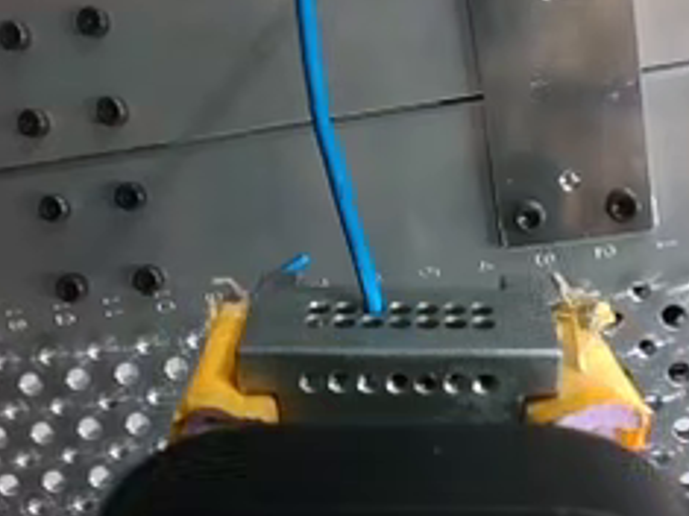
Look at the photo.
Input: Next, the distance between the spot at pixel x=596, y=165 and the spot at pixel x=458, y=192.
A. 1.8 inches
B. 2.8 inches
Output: A
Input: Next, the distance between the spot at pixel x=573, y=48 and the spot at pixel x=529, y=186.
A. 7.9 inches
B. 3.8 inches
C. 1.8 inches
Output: C
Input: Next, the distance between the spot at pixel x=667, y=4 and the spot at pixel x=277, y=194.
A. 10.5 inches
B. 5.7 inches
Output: B
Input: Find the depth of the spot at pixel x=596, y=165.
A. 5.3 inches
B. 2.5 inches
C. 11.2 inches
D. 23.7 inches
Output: C
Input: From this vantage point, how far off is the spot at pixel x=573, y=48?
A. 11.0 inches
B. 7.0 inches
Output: A
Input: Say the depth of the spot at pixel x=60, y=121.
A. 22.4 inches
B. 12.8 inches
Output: B
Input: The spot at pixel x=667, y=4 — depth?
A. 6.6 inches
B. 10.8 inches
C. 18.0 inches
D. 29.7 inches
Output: B
